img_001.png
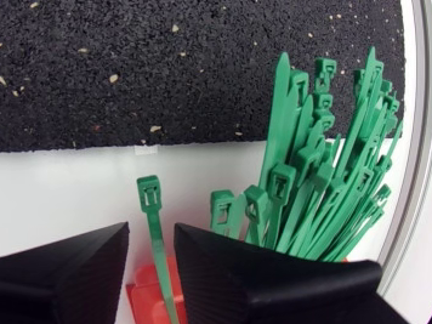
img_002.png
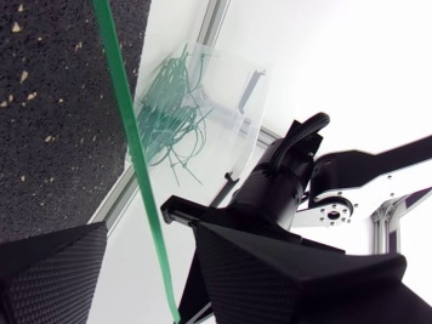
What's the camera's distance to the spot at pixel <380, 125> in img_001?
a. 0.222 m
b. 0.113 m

b. 0.113 m

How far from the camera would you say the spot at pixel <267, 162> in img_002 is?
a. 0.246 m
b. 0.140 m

a. 0.246 m

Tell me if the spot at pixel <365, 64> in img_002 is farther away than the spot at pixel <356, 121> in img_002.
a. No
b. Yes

a. No

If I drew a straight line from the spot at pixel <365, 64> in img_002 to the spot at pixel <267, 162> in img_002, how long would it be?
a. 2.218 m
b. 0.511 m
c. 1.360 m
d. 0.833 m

b. 0.511 m

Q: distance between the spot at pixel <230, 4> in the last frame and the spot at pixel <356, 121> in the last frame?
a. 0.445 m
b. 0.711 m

a. 0.445 m

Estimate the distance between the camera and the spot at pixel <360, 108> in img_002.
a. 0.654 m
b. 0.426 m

a. 0.654 m

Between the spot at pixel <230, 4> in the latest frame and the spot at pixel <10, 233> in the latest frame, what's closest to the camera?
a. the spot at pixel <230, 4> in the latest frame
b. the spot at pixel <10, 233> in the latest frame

b. the spot at pixel <10, 233> in the latest frame

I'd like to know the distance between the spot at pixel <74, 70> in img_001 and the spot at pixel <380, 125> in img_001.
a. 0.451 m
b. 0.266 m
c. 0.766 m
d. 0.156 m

d. 0.156 m

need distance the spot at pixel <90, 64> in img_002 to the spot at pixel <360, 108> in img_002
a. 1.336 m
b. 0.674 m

b. 0.674 m

